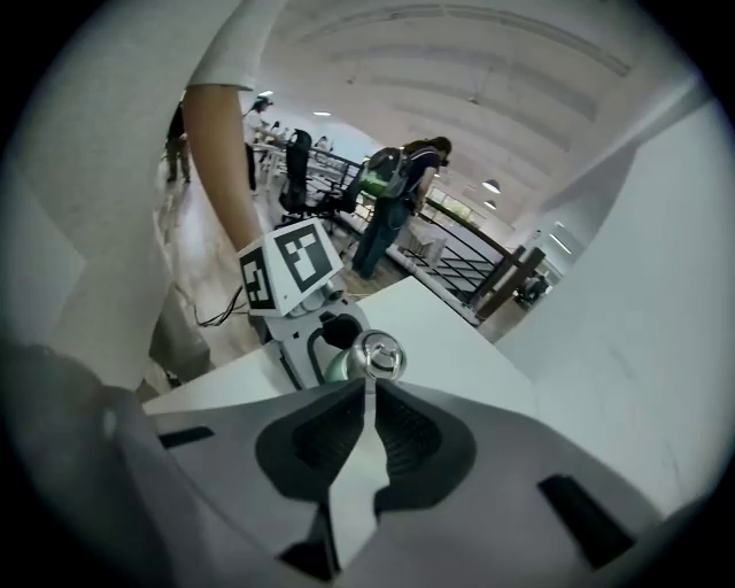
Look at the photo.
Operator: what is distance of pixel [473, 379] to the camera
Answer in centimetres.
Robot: 36.4 cm
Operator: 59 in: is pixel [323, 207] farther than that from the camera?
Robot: yep
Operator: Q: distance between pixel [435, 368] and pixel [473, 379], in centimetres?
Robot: 12.1 cm
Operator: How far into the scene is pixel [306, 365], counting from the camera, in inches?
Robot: 6.0 in
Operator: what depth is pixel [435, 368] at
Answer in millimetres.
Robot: 349 mm
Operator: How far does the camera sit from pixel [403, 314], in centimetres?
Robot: 44.3 cm
